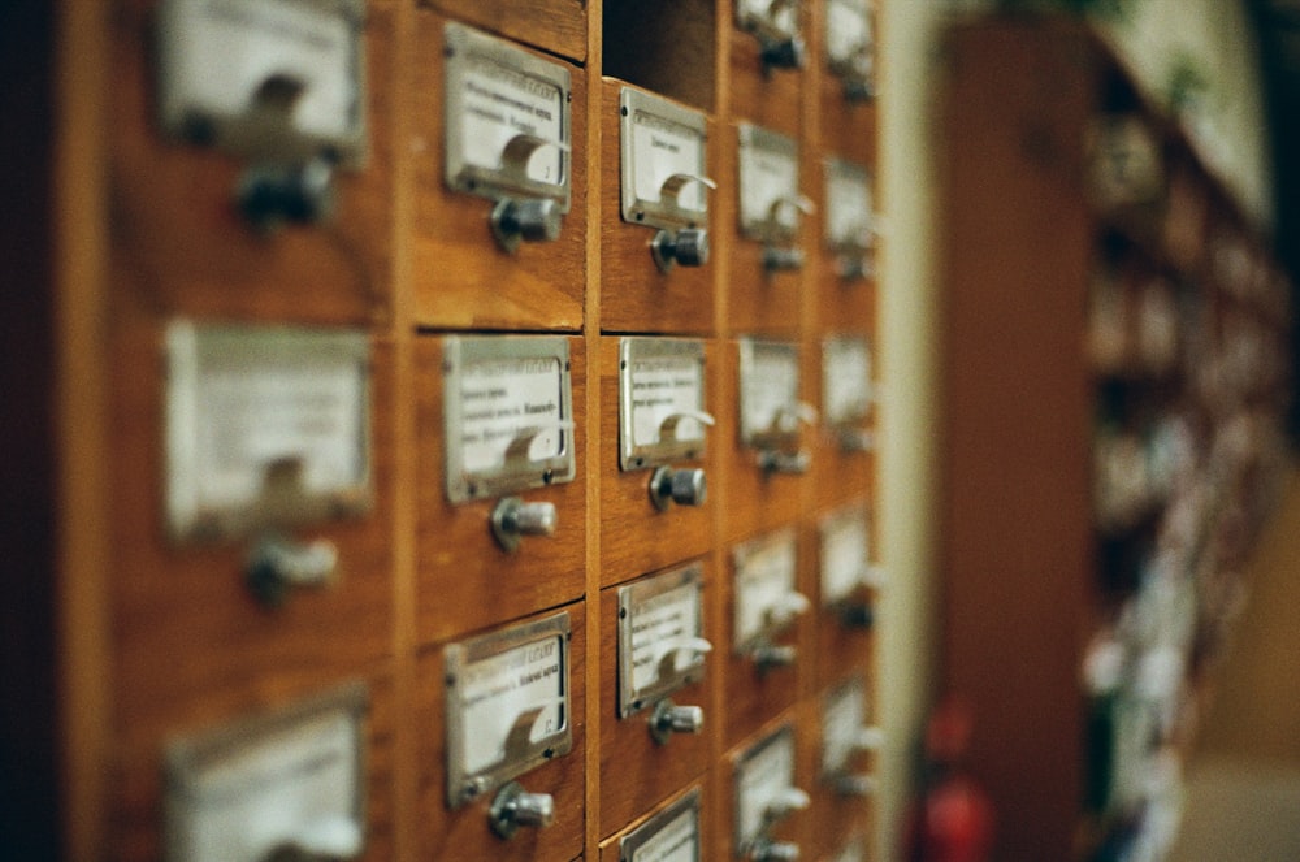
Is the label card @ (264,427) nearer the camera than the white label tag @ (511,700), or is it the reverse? It looks like the label card is nearer.
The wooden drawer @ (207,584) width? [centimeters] Probably around 12.9 cm.
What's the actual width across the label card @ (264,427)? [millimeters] About 93 mm across.
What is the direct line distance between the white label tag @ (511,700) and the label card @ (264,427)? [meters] Straight line: 0.190 m.
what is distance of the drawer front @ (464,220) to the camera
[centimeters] 73.0 cm from the camera.
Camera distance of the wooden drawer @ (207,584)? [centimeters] Close to 62.2 cm.
